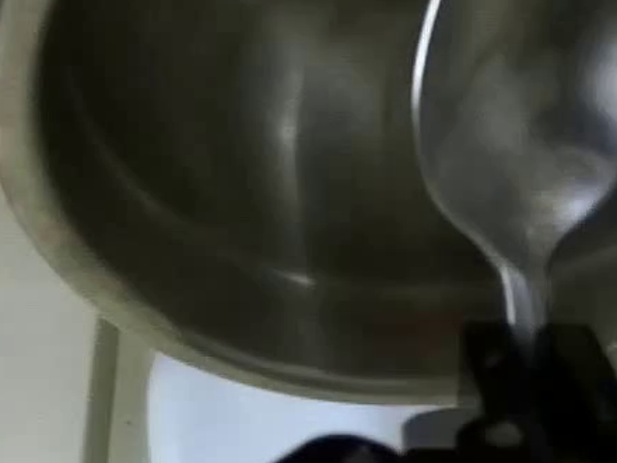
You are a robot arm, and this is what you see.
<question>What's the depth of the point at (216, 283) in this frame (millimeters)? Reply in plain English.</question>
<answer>Looking through the camera, the point at (216, 283) is about 213 mm away.</answer>
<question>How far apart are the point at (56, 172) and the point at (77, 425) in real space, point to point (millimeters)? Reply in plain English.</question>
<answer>distance from the point at (56, 172) to the point at (77, 425) is roughly 345 mm</answer>
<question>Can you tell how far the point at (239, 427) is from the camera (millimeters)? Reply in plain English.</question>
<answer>Relative to the camera, the point at (239, 427) sits at a depth of 361 mm.</answer>
